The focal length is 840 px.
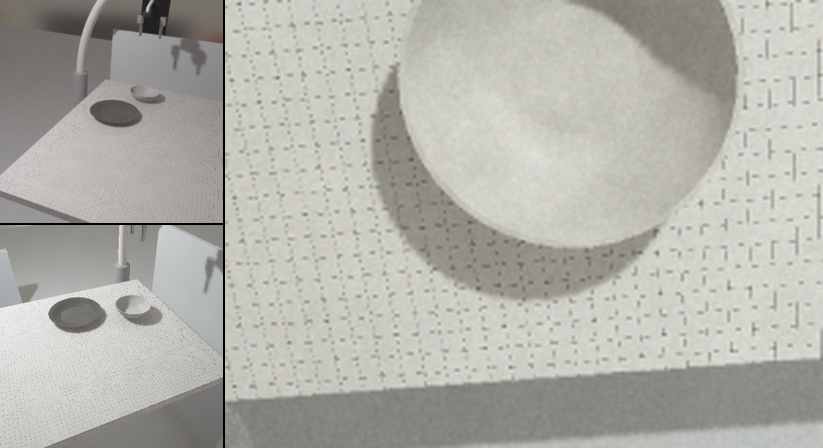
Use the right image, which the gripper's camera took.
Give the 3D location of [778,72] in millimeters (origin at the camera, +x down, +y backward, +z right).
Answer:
(-74, -402, 125)

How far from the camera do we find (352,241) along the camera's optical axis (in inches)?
17.70

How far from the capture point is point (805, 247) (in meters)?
0.429

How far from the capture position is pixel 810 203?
1.382 ft

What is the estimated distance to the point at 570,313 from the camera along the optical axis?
0.452 metres

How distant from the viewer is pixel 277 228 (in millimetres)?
451

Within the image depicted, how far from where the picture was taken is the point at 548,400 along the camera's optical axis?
0.661 metres

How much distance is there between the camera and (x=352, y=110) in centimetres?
42.7

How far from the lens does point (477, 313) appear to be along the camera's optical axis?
45.6cm

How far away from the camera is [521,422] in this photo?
2.085ft
